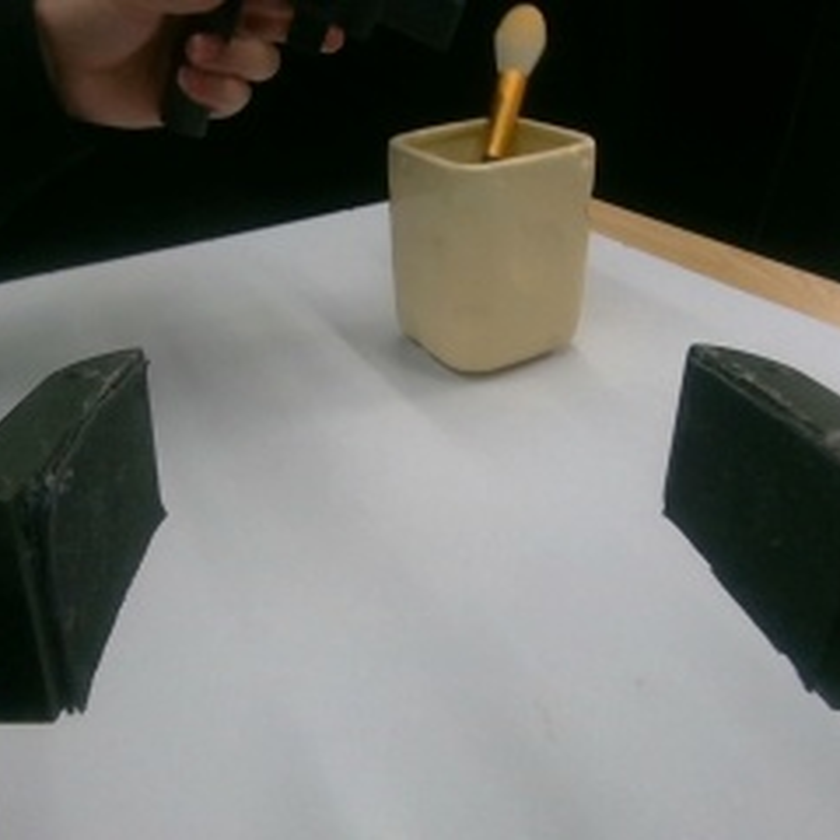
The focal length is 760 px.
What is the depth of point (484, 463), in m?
0.338
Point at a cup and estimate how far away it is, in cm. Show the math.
Position in the image: (488, 215)
Edge pixels: (491, 162), (491, 369)
Apparent size = 369 - 162 = 207 px
Real size ≈ 10.4 cm
Distance = focal length * real size / apparent size = 760 * 10.4 / 207 = 38.2 cm
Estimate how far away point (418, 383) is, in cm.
40.1
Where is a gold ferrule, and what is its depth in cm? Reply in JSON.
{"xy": [512, 78], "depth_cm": 38.6}
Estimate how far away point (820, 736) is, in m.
0.214
